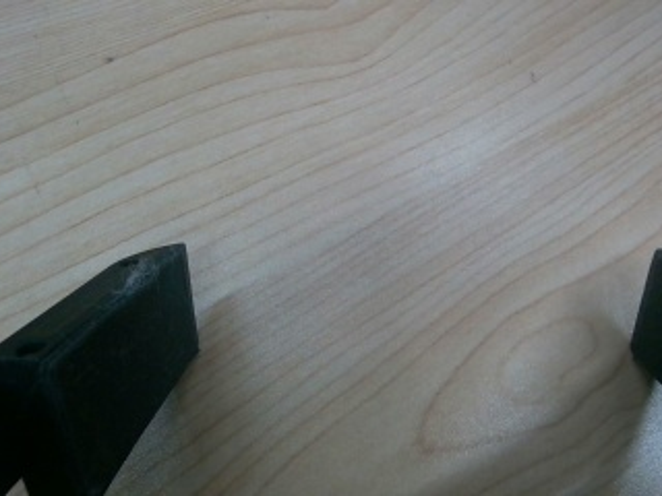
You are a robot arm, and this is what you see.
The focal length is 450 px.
3D distance between the spot at [249, 275] and the spot at [441, 383]: 1.9 inches
the spot at [123, 191] to the spot at [9, 156] straight line: 1.4 inches
the spot at [249, 275] z distance from camera: 4.2 inches
distance camera to the spot at [514, 191]: 4.3 inches
which nearer the spot at [530, 383] or the spot at [123, 191]: The spot at [530, 383]
